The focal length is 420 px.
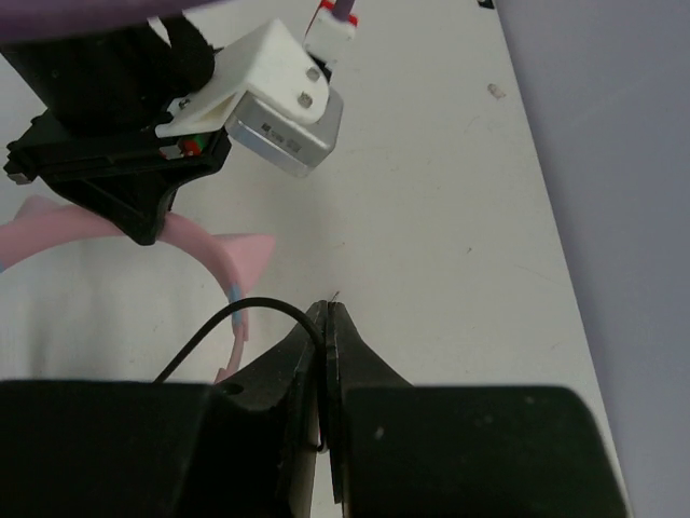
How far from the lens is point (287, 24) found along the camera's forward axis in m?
0.515

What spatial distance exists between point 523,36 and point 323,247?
1.627 ft

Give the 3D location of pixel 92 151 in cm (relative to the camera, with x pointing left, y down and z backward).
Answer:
(11.4, -5.1, -18.8)

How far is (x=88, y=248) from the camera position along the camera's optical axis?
1.231 ft

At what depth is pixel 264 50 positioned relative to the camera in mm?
162

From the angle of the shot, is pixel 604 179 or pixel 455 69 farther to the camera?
pixel 455 69

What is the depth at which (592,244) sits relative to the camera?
0.583 m

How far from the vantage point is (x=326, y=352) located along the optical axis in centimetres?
9.9

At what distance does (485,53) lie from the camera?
642mm

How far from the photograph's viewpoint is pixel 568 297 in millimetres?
584

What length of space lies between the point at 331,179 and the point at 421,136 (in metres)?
0.150

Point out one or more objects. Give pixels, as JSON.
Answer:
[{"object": "thin black cable", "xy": [230, 309]}]

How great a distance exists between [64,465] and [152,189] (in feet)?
0.733

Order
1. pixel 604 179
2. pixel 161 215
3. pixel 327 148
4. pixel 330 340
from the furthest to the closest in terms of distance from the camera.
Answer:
pixel 604 179
pixel 161 215
pixel 327 148
pixel 330 340

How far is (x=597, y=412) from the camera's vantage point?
1.828 ft

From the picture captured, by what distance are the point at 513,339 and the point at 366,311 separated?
0.675ft

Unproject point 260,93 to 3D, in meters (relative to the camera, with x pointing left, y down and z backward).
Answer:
(0.032, -0.065, -0.159)

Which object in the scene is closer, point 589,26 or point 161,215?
point 161,215
